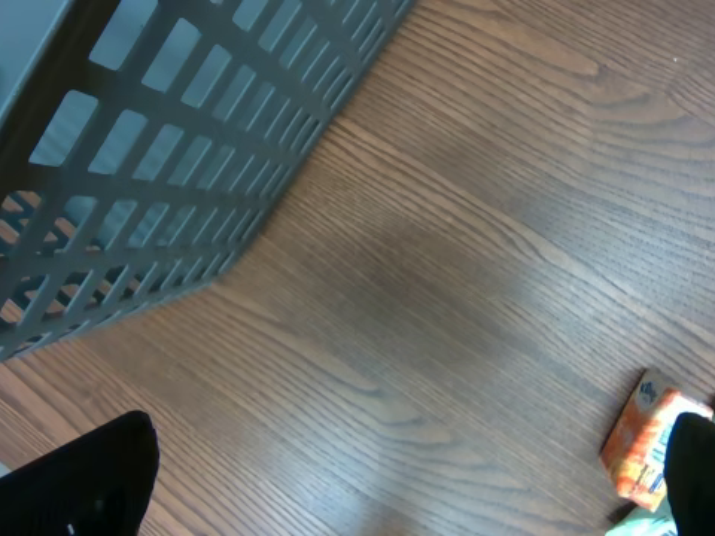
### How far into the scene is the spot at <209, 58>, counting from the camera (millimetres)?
I'd say 207 mm.

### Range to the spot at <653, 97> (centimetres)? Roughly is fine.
Approximately 31 cm.

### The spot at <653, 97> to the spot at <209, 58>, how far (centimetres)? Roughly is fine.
Close to 29 cm.

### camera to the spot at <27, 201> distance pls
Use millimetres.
About 172 mm.

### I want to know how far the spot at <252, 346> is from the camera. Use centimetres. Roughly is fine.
I'd estimate 40 cm.

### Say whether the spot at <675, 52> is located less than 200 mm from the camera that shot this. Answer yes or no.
no

